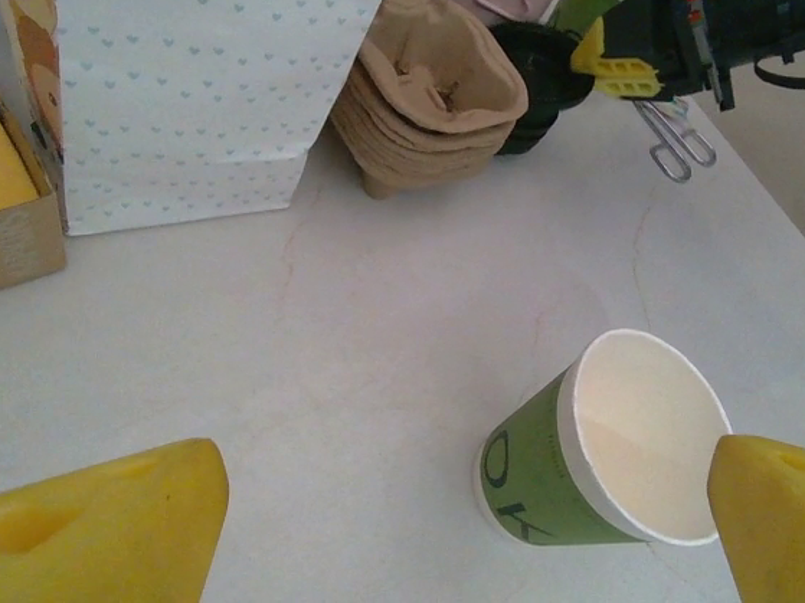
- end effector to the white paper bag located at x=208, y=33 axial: 15.3 cm
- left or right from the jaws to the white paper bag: Left
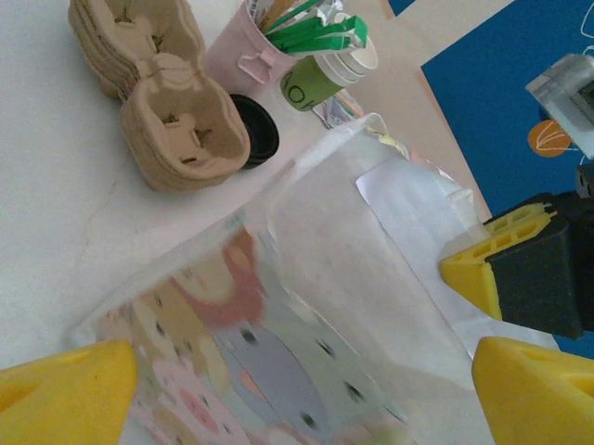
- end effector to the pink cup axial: 39.4 cm
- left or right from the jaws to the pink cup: Left
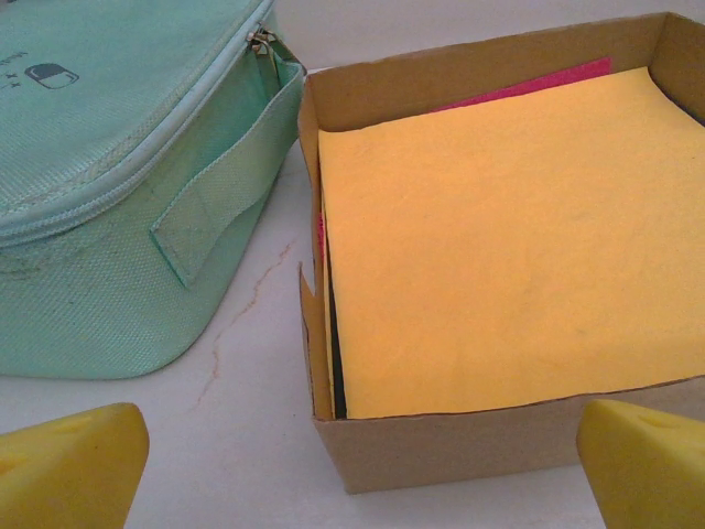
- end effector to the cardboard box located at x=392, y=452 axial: 1.6 cm
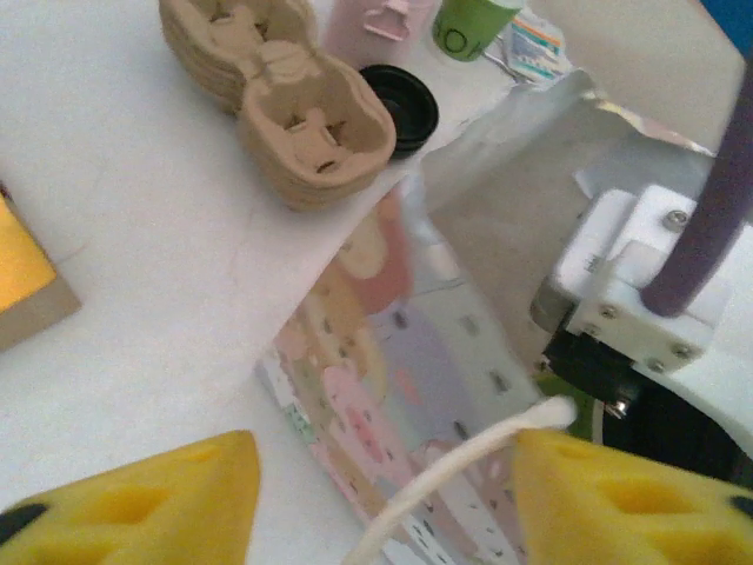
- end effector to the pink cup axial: 40.9 cm
